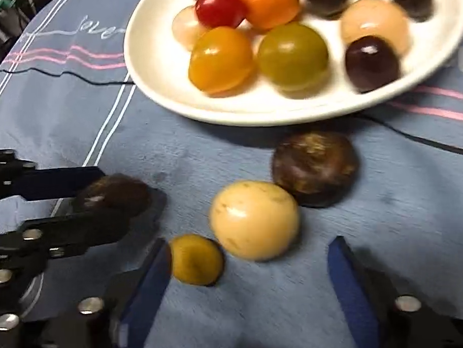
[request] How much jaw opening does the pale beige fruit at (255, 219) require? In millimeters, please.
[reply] 40
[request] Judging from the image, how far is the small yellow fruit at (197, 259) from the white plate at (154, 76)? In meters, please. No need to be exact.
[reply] 0.12
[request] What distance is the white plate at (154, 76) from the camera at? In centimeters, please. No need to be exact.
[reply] 20
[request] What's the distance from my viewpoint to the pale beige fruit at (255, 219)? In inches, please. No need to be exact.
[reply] 5
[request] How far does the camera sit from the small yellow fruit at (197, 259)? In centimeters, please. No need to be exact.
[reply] 14
